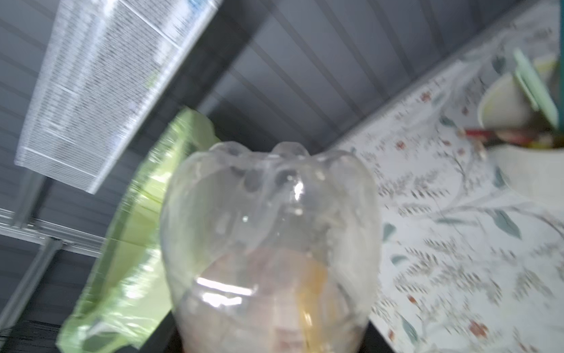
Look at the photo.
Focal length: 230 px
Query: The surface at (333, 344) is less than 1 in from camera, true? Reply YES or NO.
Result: NO
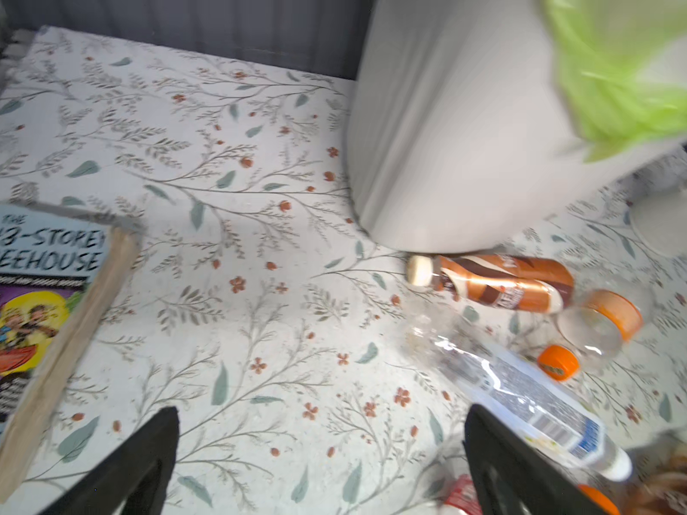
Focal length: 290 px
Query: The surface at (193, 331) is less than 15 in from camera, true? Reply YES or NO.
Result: YES
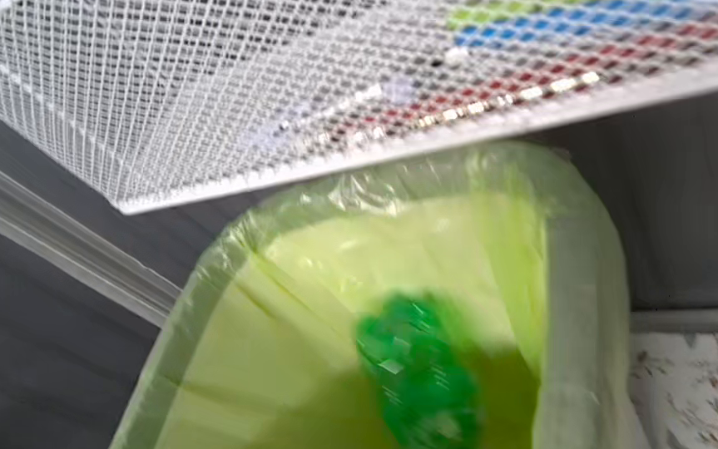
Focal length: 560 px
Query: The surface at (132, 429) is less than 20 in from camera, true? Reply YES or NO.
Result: YES
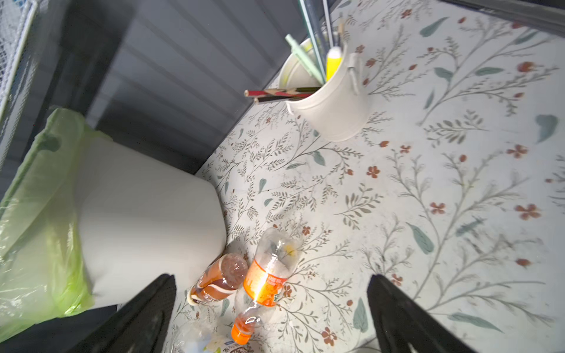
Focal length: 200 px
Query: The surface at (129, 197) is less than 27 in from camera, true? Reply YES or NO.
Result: YES
